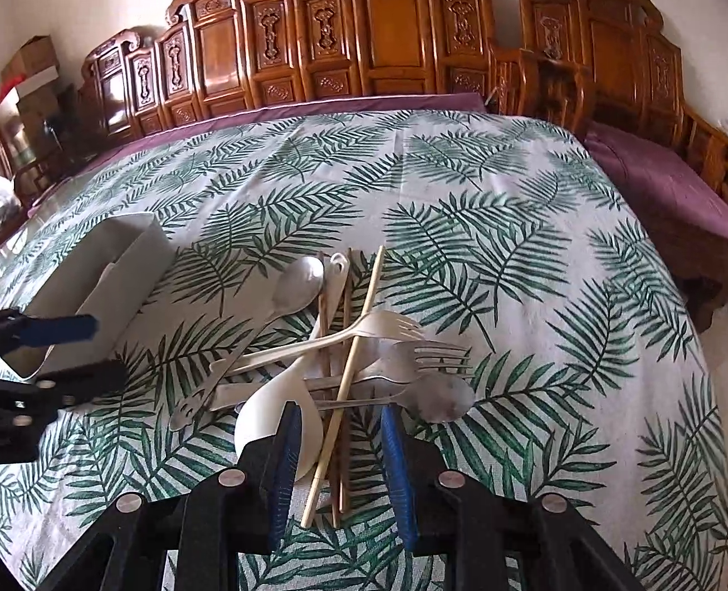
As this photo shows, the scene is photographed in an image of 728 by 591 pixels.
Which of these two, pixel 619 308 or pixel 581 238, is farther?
pixel 581 238

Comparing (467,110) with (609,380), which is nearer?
(609,380)

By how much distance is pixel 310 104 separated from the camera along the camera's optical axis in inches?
42.24

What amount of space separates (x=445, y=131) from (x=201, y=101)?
1236 mm

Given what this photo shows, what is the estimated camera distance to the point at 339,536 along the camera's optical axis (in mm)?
143

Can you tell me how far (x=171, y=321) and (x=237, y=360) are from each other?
0.089 meters

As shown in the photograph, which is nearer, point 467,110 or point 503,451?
point 503,451

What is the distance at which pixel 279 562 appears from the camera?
133mm

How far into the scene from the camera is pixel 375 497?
0.156 metres

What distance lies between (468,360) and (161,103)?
1716 mm

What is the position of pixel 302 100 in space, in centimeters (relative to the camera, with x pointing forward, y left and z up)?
(115.7, 22.3, 76.0)

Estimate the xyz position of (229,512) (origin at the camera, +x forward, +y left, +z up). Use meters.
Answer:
(0.061, 0.030, -0.048)

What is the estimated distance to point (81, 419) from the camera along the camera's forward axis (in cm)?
19.4

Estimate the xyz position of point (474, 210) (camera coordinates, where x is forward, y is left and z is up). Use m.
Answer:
(0.324, -0.111, 0.086)

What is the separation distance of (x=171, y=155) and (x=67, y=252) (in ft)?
0.991

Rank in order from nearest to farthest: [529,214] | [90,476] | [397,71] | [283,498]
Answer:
[283,498] → [90,476] → [529,214] → [397,71]

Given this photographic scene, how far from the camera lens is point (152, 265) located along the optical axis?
0.285 m

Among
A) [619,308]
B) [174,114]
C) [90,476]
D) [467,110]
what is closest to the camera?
[90,476]

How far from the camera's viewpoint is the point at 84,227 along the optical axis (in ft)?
1.457

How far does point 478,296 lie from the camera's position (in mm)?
248

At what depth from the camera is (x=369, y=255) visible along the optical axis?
289 millimetres

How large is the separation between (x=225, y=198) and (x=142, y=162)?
42.5 centimetres

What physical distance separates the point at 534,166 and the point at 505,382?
1.098 ft
